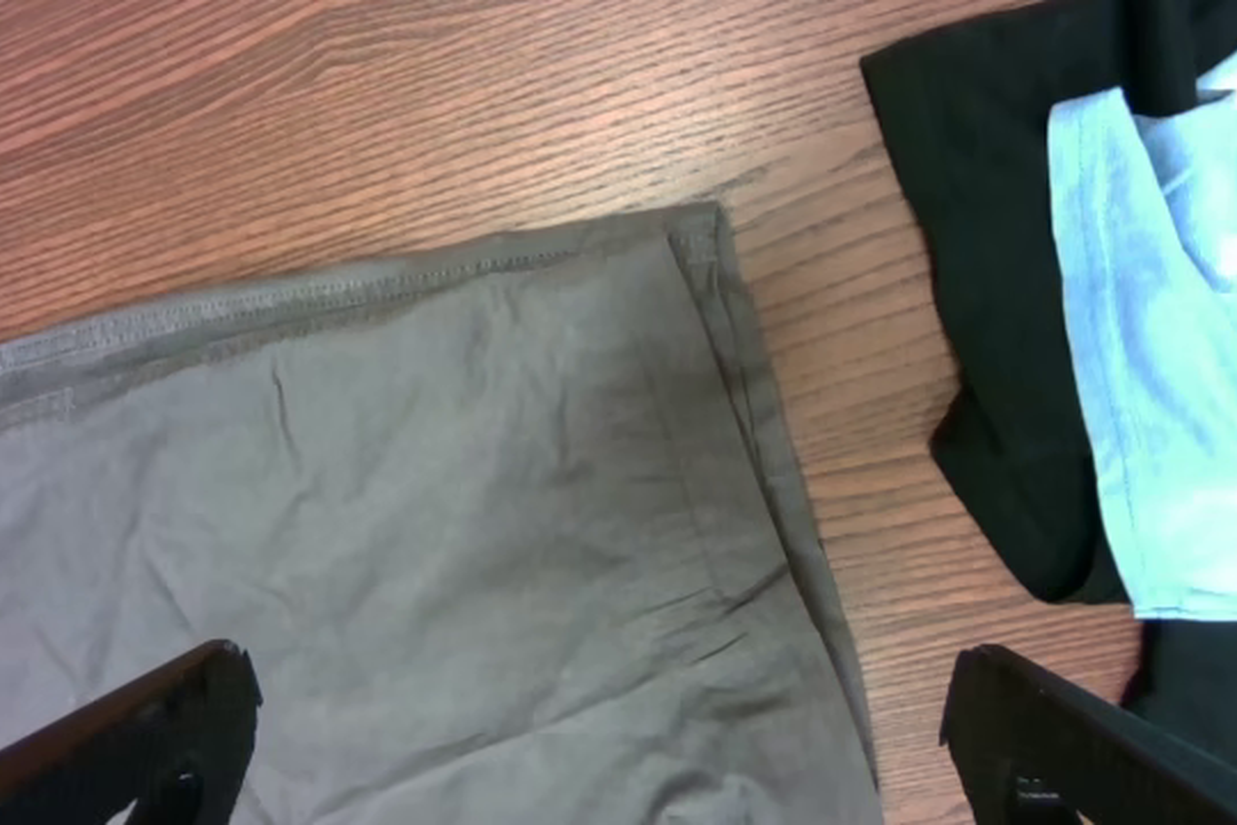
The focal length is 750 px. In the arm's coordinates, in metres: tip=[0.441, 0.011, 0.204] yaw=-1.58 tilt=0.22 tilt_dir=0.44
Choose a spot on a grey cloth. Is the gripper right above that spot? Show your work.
Grey cloth: at (415, 468)
Going straight down, the gripper lands at: (653, 376)
Gap right in the image: about -0.102 m
Gap up in the image: about -0.043 m
Image right, in the arm's axes = (cos(yaw), sin(yaw)) = (cos(-1.58), sin(-1.58)) = (-0.009, -1.000)
Image up, in the arm's axes = (-sin(yaw), cos(yaw)) = (1.000, -0.009)
Move = gap right * image right + gap up * image up = -0.102 * (-0.009, -1.000) + (-0.043) * (1.000, -0.009) = (-0.042, 0.102) m
Goal = tip + move = (0.441, 0.011) + (-0.042, 0.102) = (0.399, 0.113) m
Distance to move = sqrt((-0.042)^2 + 0.102^2) = 0.110 m
Lined up (within 0.02 m)? 0.110 >= 0.02, so no
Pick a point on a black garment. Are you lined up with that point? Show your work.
Black garment: at (970, 81)
Going straight down, the gripper lands at: (653, 376)
Gap right in the image: about 0.107 m
Gap up in the image: about 0.109 m
Image right, in the arm's axes = (cos(yaw), sin(yaw)) = (cos(-1.58), sin(-1.58)) = (-0.009, -1.000)
Image up, in the arm's axes = (-sin(yaw), cos(yaw)) = (1.000, -0.009)
Move = gap right * image right + gap up * image up = 0.107 * (-0.009, -1.000) + 0.109 * (1.000, -0.009) = (0.108, -0.108) m
Goal = tip + move = (0.441, 0.011) + (0.108, -0.108) = (0.549, -0.097) m
Distance to move = sqrt(0.108^2 + (-0.108)^2) = 0.153 m
Lined up (within 0.02 m)? 0.153 >= 0.02, so no
